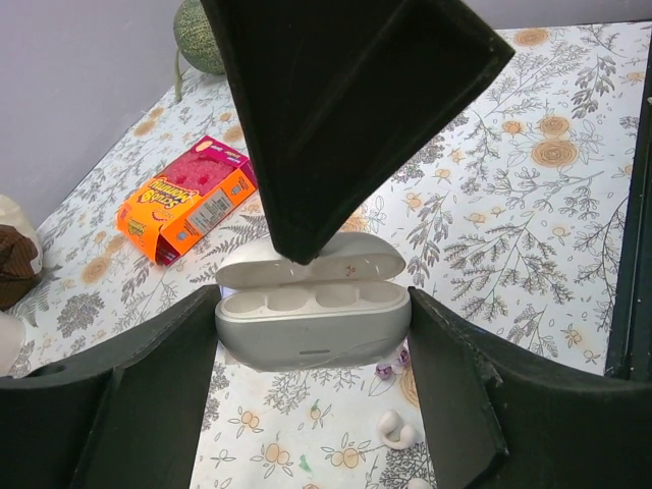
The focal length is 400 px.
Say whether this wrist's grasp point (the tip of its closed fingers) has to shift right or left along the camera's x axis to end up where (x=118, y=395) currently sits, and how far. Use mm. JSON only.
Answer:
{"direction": "left", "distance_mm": 35}

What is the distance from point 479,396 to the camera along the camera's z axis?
8.2cm

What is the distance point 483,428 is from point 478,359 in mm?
13

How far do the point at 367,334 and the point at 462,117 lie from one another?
0.40 meters

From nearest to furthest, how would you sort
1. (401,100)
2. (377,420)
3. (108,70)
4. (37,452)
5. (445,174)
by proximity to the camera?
(37,452) < (401,100) < (377,420) < (445,174) < (108,70)

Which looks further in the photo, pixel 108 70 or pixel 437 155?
pixel 108 70

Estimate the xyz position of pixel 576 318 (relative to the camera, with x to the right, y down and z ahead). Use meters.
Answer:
(0.192, 0.052, 0.294)

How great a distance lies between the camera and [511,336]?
0.30 metres

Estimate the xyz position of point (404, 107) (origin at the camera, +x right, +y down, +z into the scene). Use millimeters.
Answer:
(20, -32, 91)

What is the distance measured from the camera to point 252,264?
135 millimetres

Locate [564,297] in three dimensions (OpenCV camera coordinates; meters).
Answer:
(0.190, 0.038, 0.305)

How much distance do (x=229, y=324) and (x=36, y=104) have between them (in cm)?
65.2

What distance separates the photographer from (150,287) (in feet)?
1.46

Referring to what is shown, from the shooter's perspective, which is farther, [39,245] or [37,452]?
[39,245]

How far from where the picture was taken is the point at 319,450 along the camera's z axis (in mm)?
293

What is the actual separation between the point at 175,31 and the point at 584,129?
0.60m

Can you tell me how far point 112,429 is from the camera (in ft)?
0.23

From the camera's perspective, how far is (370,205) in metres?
0.42

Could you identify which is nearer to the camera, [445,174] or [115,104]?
[445,174]

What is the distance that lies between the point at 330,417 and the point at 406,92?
0.27 meters

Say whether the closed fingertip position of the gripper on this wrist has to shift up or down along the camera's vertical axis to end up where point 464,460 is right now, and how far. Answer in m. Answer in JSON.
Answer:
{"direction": "down", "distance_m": 0.030}

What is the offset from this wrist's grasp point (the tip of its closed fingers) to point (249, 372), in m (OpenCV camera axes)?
(-0.059, 0.090, 0.199)

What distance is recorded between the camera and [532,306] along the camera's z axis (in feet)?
1.01

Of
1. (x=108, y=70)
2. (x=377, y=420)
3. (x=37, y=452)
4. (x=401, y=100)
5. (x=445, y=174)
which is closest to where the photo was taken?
(x=37, y=452)

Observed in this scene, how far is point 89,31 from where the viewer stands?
630 mm

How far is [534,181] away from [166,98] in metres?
0.62

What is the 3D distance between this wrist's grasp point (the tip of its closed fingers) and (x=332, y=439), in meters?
0.19
